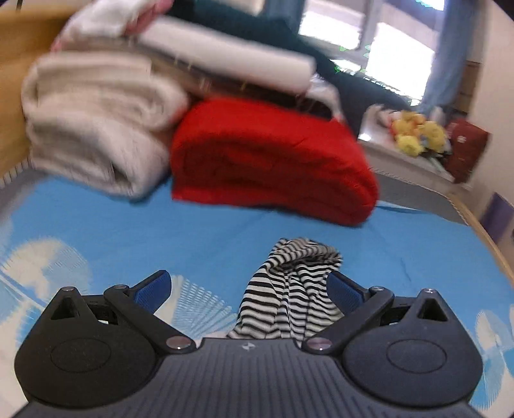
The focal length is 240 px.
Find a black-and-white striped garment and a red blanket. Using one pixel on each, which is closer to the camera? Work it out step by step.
Black-and-white striped garment: pixel (286, 302), depth ≈ 38.7 cm
Red blanket: pixel (240, 153), depth ≈ 52.6 cm
Comparison: 38.7 < 52.6
Answer: black-and-white striped garment
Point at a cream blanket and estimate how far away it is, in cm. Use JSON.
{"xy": [92, 108], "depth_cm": 48.0}
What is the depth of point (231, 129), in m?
0.49
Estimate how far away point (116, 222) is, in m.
0.49
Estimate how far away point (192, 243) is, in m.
0.49
